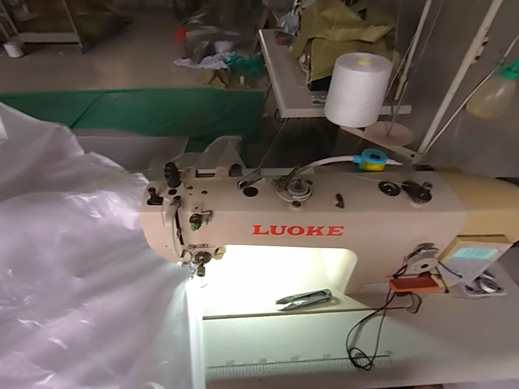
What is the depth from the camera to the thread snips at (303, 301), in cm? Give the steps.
Edges: (276, 304), (331, 293)
True size across the line of sight ≈ 10.1 cm
Apparent size = √((331 - 276)² + (304 - 293)²) = 56 px
Focal length ≈ 270 px
Depth = focal length · true size / apparent size = 270 · 10.1 / 56 = 48.7 cm
